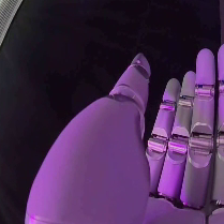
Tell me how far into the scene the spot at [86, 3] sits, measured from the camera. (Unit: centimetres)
87.9 cm

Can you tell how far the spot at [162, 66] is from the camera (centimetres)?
65.9 cm

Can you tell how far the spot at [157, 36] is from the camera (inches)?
27.1 in

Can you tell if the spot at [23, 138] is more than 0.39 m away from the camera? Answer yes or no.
Yes

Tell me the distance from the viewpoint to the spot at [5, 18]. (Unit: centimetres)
106.5 cm

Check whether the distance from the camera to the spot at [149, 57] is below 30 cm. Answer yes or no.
No

